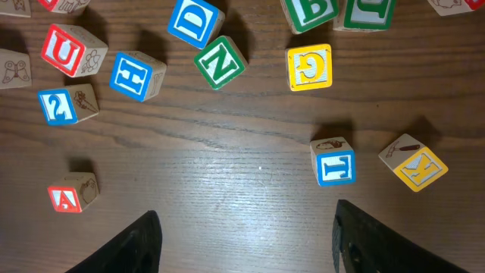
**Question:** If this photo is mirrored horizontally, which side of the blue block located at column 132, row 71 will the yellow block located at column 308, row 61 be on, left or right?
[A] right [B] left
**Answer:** B

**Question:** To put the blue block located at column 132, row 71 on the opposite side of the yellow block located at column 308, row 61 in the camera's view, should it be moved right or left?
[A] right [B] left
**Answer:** A

